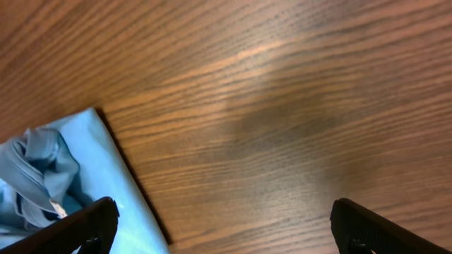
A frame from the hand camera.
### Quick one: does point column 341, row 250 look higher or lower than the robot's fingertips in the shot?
lower

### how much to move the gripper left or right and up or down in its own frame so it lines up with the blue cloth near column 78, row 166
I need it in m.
left by 0.155 m, then down by 0.067 m

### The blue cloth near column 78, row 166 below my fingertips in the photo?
no

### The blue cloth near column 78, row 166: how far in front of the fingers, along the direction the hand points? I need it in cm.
12.7 cm

